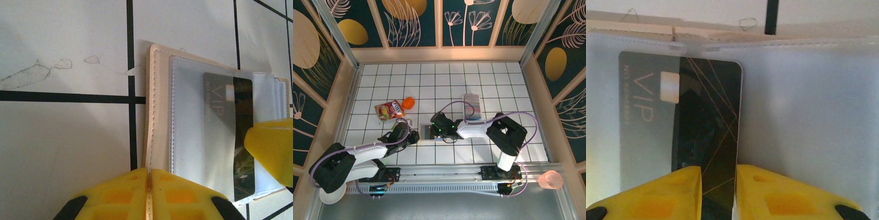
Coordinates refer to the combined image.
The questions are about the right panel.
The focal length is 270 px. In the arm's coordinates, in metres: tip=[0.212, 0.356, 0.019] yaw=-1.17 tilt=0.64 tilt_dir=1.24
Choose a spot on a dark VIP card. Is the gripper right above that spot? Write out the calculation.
Dark VIP card: pixel (665, 113)
Spot straight below the gripper: (718, 180)
Error right in the picture ≈ -0.021 m
Error up in the picture ≈ 0.022 m
Picture right, in the arm's axes = (cos(yaw), sin(yaw)) = (cos(-1.17), sin(-1.17)) = (0.390, -0.921)
Picture up, in the arm's axes = (-sin(yaw), cos(yaw)) = (0.921, 0.390)
Move = error right × picture right + error up × picture up = -0.021 × (0.390, -0.921) + 0.022 × (0.921, 0.390) = (0.012, 0.028) m
Target = tip + move = (0.212, 0.356) + (0.012, 0.028) = (0.224, 0.384) m
Length of the move = √(0.012² + 0.028²) = 0.030 m
Lined up (within 0.02 m)? 0.030 ≥ 0.02, so no
